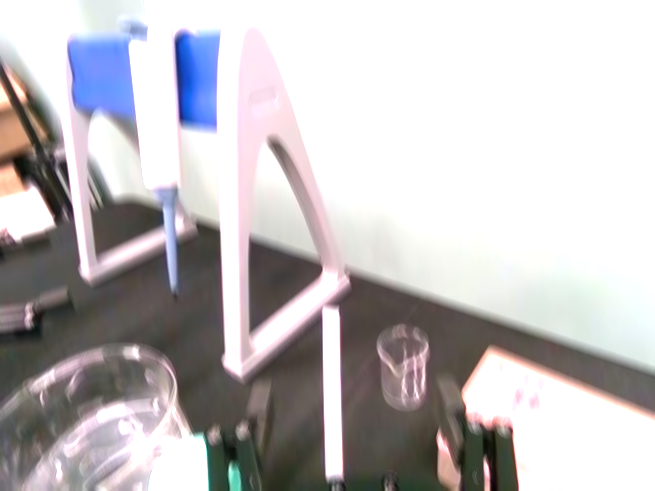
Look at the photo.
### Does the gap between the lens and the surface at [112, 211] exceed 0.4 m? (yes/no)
yes

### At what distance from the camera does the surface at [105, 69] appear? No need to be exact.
0.38 m, roughly.

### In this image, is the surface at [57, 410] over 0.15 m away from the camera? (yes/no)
yes

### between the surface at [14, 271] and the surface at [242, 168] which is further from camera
The farther one is the surface at [14, 271].

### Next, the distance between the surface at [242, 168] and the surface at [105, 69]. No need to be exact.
About 0.21 m, straight-line.

